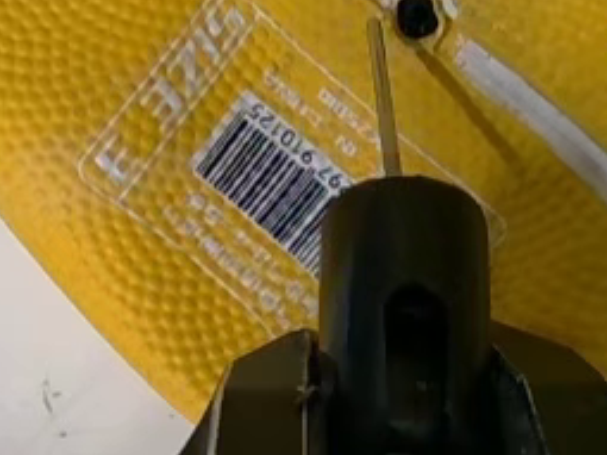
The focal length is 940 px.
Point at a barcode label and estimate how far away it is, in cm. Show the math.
Location: (260, 163)
Opposite edges: (250, 217), (313, 143)
Span in the image = √((313 − 250)² + (217 − 143)²) = 97 px
True span ≈ 1.3 cm
Depth = focal length × true span ÷ span in the image = 940 × 1.3 ÷ 97 = 12.6 cm
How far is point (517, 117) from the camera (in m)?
0.110
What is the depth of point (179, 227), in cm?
12.4
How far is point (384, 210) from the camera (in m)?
0.087
